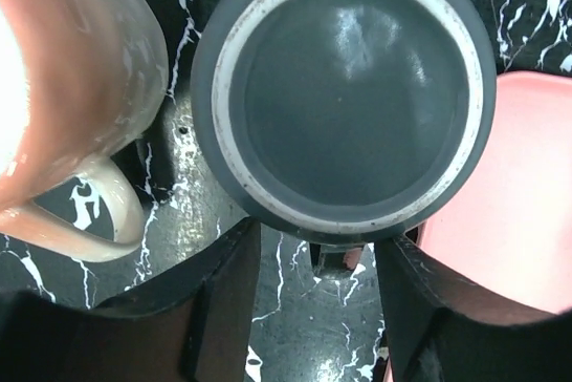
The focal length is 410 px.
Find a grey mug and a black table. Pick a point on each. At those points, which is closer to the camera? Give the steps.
Grey mug: at (345, 99), depth ≈ 10.9 cm
Black table: at (303, 372), depth ≈ 23.7 cm
Compare the depths: 10.9 < 23.7
Closer to the camera: grey mug
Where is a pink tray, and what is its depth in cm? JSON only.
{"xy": [554, 193], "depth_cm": 21.1}
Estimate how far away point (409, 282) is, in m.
0.09
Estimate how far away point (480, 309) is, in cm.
6.9
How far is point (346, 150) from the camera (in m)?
0.11
